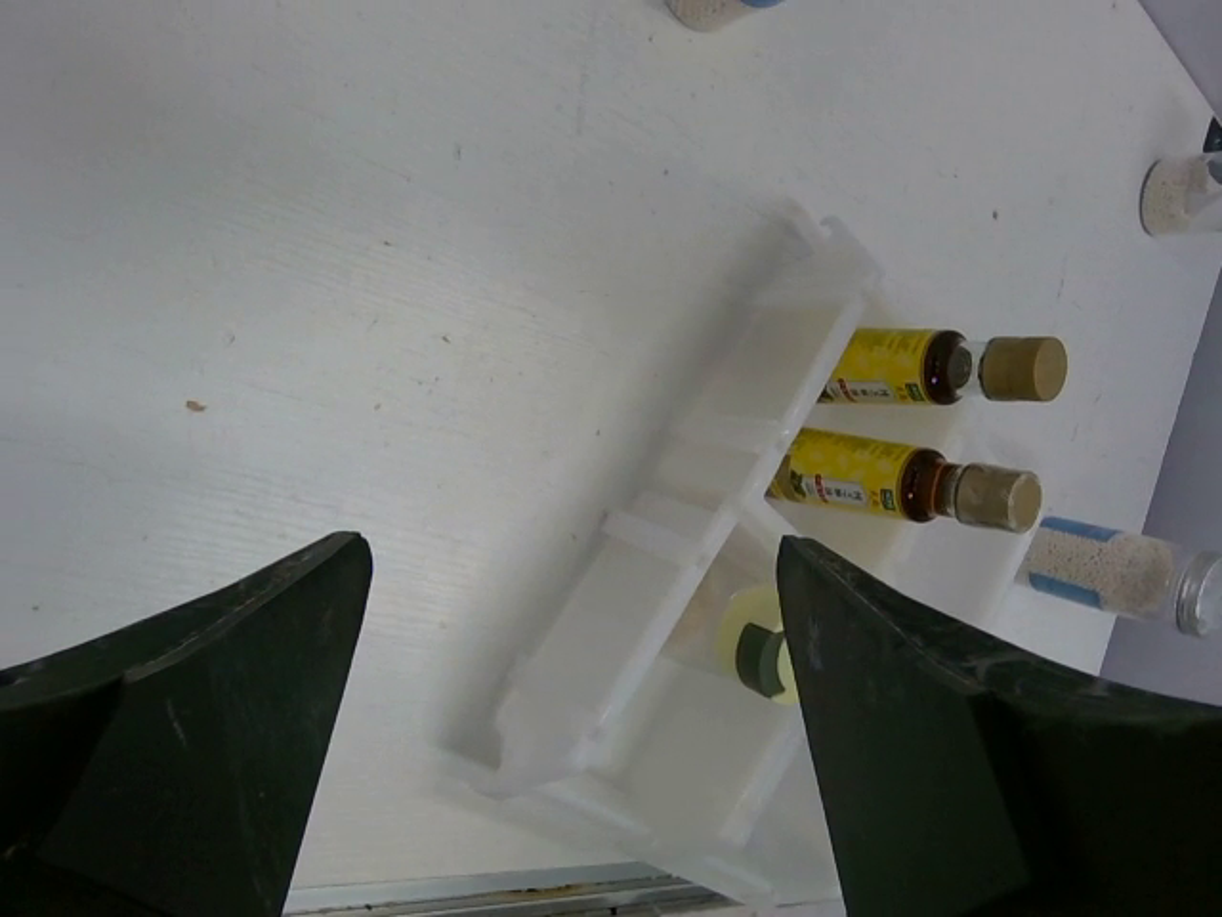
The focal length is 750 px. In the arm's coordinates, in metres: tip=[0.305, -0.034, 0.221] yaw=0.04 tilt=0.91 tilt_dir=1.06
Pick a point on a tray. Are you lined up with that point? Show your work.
Tray: pixel (650, 612)
Going straight down, the gripper lands at: (320, 445)
Offset right in the image ≈ 0.123 m
Offset up in the image ≈ -0.078 m
Image right, in the arm's axes = (cos(yaw), sin(yaw)) = (cos(0.04), sin(0.04)) = (0.999, 0.040)
Image up, in the arm's axes = (-sin(yaw), cos(yaw)) = (-0.040, 0.999)
Move = offset right * image right + offset up * image up = 0.123 * (0.999, 0.040) + (-0.078) * (-0.040, 0.999) = (0.126, -0.073) m
Target = tip + move = (0.305, -0.034) + (0.126, -0.073) = (0.431, -0.107) m
Length of the move = sqrt(0.126^2 + (-0.073)^2) = 0.146 m
Lined up (within 0.02 m)? 0.146 >= 0.02, so no
